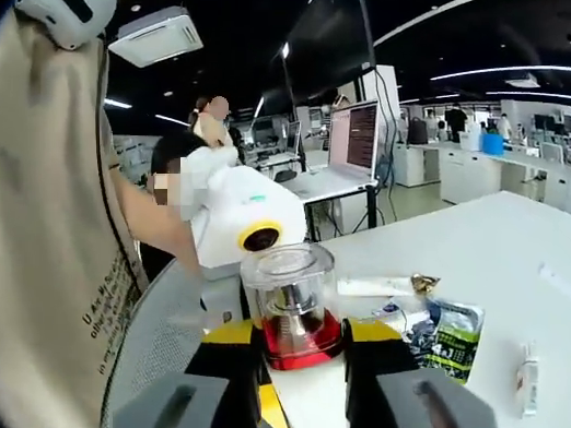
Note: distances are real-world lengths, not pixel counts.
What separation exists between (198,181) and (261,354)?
100mm

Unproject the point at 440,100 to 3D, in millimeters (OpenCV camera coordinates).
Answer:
(3600, -2741, 4056)

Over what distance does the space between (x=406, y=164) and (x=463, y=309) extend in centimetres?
352.2

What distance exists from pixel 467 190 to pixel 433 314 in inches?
105.35

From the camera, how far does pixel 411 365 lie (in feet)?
0.193

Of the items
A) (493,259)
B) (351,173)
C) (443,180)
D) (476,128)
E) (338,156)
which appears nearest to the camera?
(493,259)

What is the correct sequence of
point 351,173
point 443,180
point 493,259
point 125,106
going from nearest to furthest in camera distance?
point 493,259 → point 351,173 → point 443,180 → point 125,106

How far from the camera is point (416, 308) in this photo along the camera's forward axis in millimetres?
312

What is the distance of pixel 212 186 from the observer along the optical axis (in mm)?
133

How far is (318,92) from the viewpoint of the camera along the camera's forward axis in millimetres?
685

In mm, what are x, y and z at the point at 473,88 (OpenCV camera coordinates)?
(4280, -2997, 3400)

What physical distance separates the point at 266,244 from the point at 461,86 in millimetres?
6140

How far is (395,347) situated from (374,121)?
61.4 centimetres

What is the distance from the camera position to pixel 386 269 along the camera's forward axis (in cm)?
44.1

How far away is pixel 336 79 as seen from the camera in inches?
21.22

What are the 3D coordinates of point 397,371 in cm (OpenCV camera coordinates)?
(3.7, 5.4, 5.7)

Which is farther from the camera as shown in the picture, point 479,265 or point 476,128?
point 476,128

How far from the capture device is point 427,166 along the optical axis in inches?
129.78

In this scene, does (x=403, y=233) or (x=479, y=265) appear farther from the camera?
(x=403, y=233)

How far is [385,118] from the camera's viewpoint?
3.858 m

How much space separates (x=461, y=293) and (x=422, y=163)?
3.655 m

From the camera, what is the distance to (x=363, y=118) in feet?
2.028

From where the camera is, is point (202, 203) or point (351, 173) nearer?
point (202, 203)
